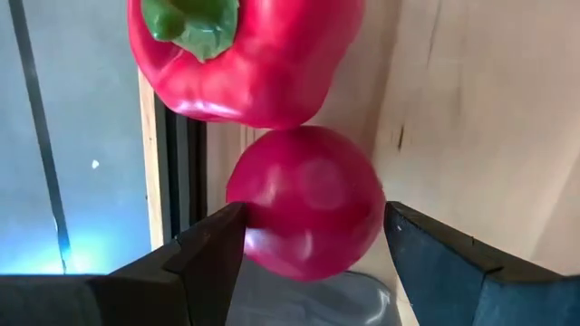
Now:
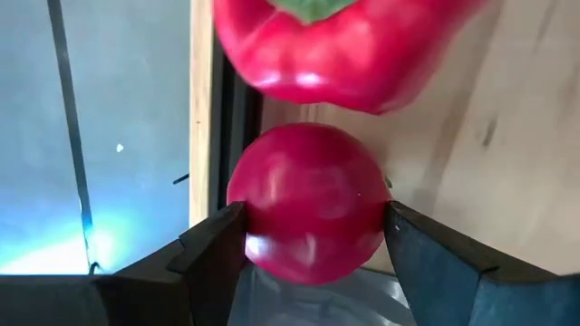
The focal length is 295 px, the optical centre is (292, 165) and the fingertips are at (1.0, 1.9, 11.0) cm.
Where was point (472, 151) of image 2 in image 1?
[389, 153]
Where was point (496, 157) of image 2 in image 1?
[408, 160]
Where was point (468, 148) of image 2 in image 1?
[386, 150]
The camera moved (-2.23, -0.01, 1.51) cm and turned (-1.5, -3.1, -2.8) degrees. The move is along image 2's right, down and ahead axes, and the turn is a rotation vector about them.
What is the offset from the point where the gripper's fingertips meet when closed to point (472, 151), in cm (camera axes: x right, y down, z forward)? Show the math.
Same point in image 1: (389, 153)
Lens distortion: small
With the camera's turn undone = (389, 153) rotated by (1.5, 3.1, 2.8) degrees = (408, 150)
Disparity in x = 408 - 472 = -64 px
Pixels from centre = 408 - 292 = 116 px
Depth = (focal length * move right - pixels from centre * move ahead) / disparity = (295 * (-2.23) - 116 * 1.51) / (-64) = (-657.85 - 175.16) / (-64) = -833.01 / (-64) = 13.0 cm
Right of the camera = (x - centre x) * depth / focal length = (472 - 292) * 13.0 / 295 = 7.9 cm
Down from the camera = (y - centre y) * depth / focal length = (151 - 165) * 13.0 / 295 = -0.6 cm
From the fingertips = (right, down, depth) - fingertips = (7.9, -0.6, 13.0) - (1.0, 1.9, 11.0) = (6.9, -2.5, 2.0) cm
Would closing now pinch that exact spot? no
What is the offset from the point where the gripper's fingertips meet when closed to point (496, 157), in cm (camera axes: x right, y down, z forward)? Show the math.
Same point in image 1: (408, 160)
Lens distortion: small
With the camera's turn undone = (408, 160) rotated by (1.5, 3.1, 2.8) degrees = (427, 158)
Disparity in x = 427 - 496 = -69 px
Pixels from centre = 427 - 292 = 135 px
Depth = (focal length * move right - pixels from centre * move ahead) / disparity = (295 * (-2.23) - 135 * 1.51) / (-69) = (-657.85 - 203.85) / (-69) = -861.7 / (-69) = 12.5 cm
Right of the camera ≈ 8.8 cm
Down from the camera ≈ -0.4 cm
From the fingertips = (right, down, depth) - fingertips = (8.8, -0.4, 12.5) - (1.0, 1.9, 11.0) = (7.8, -2.3, 1.5) cm
Would closing now pinch that exact spot? no
